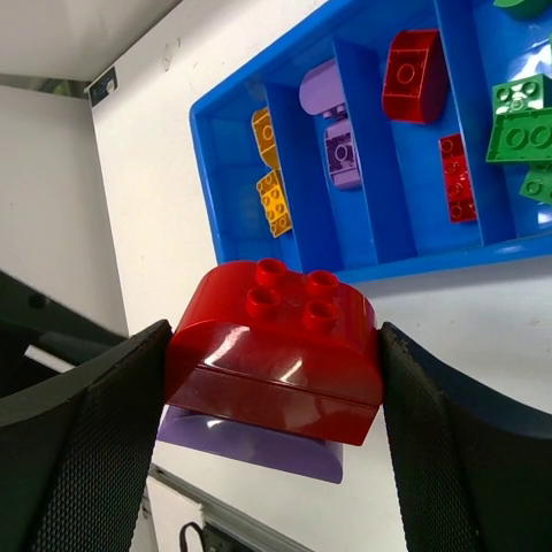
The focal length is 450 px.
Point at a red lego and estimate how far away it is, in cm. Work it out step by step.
Location: (275, 342)
Edge pixels: (181, 323), (377, 368)
Span in the image = sqrt((377 - 181)^2 + (368 - 323)^2) = 201 px
Physical span: about 5.5 cm
Distance from the camera = focal length * physical span / span in the image = 450 * 5.5 / 201 = 12.3 cm
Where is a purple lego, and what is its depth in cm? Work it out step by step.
Location: (338, 135)
Edge pixels: (337, 122), (347, 189)
Span in the image = sqrt((347 - 337)^2 + (189 - 122)^2) = 68 px
Physical span: about 5.9 cm
Distance from the camera = focal length * physical span / span in the image = 450 * 5.9 / 68 = 39.0 cm
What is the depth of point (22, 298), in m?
0.196
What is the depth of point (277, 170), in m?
0.467
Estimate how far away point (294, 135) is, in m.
0.416
